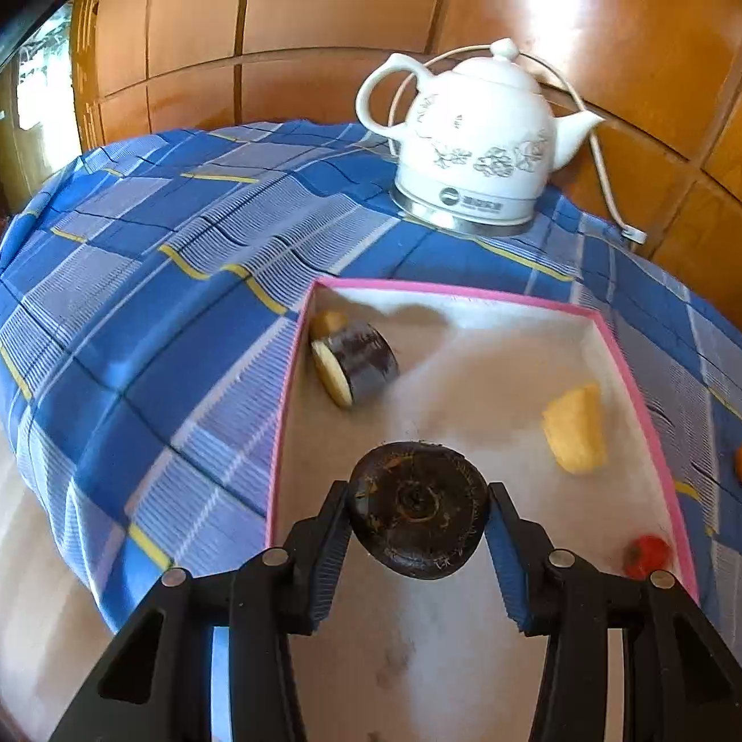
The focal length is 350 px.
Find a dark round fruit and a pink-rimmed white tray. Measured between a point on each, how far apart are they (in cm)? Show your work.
Dark round fruit: pixel (418, 509), depth: about 10.1 cm
Pink-rimmed white tray: pixel (476, 390), depth: about 19.4 cm
Difference in the image plane: about 5.0 cm
Depth difference = 19.4 - 10.1 = 9.3 cm
Distance = sqrt(difference in the image plane^2 + depth difference^2) = sqrt(5.0^2 + 9.3^2) = 10.6 cm
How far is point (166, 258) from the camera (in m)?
0.203
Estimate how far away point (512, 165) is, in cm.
24.2
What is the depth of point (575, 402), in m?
0.165
